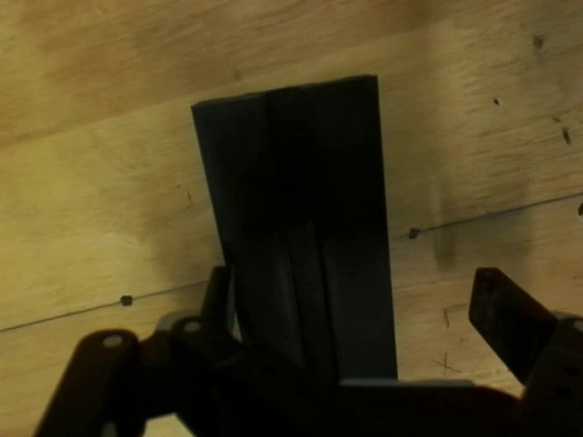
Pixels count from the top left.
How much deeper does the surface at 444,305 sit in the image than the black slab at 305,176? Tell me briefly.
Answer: By about 4.1 centimetres.
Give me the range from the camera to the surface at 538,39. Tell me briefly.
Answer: I'd estimate 15.8 centimetres.
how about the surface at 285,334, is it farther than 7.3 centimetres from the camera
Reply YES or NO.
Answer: YES.
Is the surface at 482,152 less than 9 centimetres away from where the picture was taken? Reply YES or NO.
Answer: NO.
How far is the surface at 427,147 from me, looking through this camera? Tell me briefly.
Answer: Somewhere near 17.1 centimetres.
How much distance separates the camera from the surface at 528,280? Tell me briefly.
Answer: It's roughly 19.1 centimetres from the lens.
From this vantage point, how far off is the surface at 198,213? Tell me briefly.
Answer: The camera is 18.0 centimetres from the surface at 198,213.
